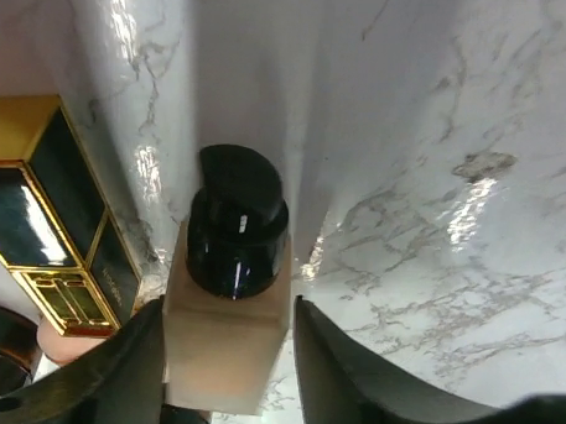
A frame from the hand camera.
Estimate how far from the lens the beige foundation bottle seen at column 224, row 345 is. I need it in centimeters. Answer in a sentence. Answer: I'd say 12.3 centimeters.
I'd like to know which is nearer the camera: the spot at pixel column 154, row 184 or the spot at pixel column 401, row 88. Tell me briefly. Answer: The spot at pixel column 401, row 88, it seems.
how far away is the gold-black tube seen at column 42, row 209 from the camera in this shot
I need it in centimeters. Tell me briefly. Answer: Estimated at 10.2 centimeters.
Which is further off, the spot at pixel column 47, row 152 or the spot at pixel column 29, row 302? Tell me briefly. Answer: the spot at pixel column 29, row 302
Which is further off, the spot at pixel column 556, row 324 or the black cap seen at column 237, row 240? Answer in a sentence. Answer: That would be the spot at pixel column 556, row 324.
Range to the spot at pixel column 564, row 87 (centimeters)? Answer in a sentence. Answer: It's about 10.2 centimeters away.
